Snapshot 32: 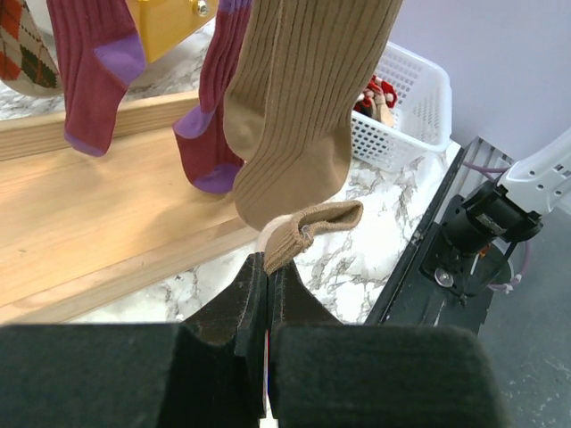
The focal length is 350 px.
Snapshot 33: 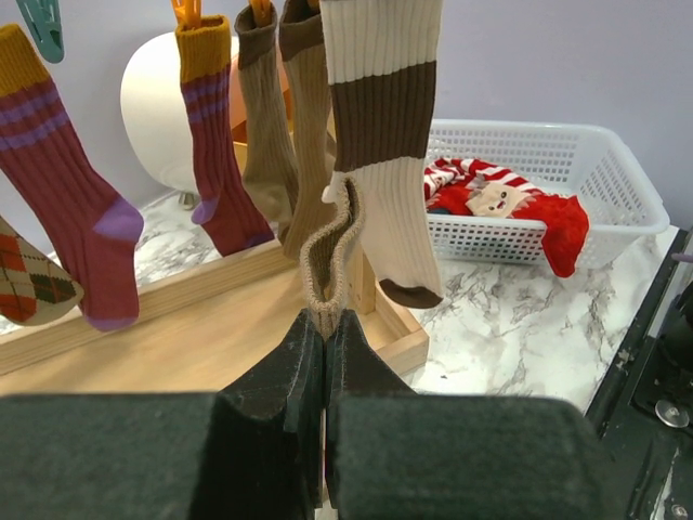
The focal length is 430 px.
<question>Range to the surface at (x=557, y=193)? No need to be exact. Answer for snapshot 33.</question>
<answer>72 cm.</answer>
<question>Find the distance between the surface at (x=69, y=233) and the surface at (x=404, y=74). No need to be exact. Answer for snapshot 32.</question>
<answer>63 cm.</answer>
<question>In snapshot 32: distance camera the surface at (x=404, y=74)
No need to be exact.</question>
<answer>68 cm.</answer>
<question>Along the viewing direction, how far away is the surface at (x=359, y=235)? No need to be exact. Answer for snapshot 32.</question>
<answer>52 cm.</answer>
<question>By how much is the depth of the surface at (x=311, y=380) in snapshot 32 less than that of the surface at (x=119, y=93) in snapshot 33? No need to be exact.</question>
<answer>59 cm.</answer>
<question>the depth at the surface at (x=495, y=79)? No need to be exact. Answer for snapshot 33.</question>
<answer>76 cm.</answer>
